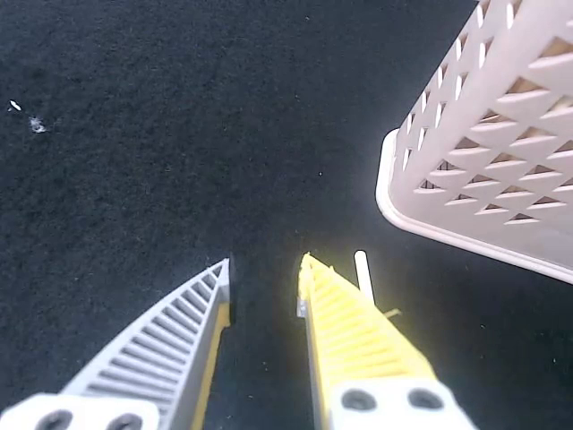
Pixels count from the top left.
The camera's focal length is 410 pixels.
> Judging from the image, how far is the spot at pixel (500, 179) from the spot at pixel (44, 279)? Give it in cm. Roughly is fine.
20 cm
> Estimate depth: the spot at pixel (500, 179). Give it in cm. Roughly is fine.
17 cm
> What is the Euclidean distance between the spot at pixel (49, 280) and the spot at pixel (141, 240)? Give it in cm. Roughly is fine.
4 cm
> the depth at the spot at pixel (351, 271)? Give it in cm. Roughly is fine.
20 cm
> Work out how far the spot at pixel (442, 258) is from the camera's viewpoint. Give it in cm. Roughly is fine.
21 cm
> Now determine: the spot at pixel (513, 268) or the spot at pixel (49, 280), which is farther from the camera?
The spot at pixel (513, 268)
